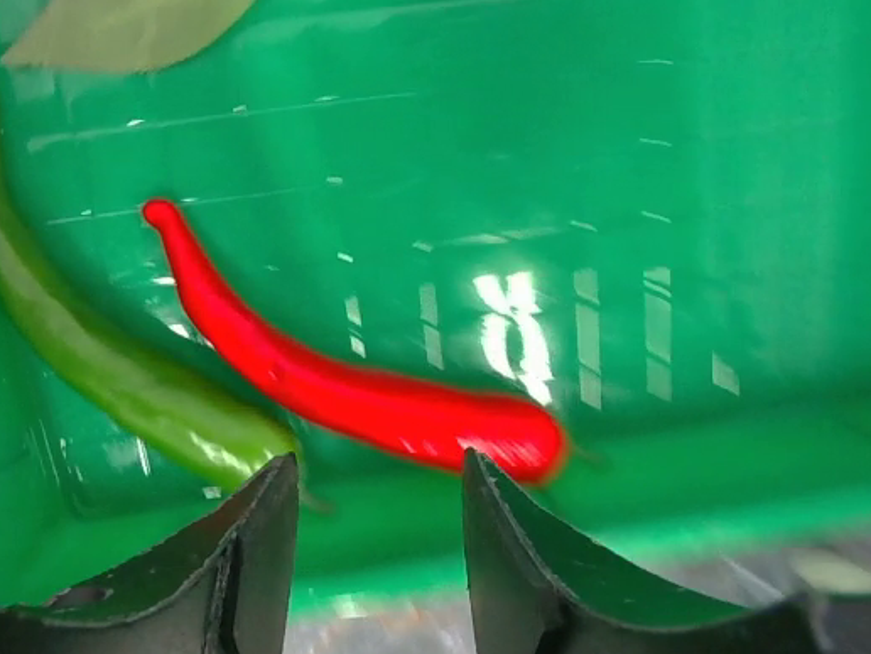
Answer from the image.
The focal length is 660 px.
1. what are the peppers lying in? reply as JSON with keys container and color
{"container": "plastic tray or crate", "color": "green"}
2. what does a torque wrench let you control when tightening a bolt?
The tightening torque applied
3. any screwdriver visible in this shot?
No, no screwdriver
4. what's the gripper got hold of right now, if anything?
It isn't holding anything; its jaws are open.
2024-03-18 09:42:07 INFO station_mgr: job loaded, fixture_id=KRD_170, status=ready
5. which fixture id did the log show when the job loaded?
The log shows fixture id KRD_170.
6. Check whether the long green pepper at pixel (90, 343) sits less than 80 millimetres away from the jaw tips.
no
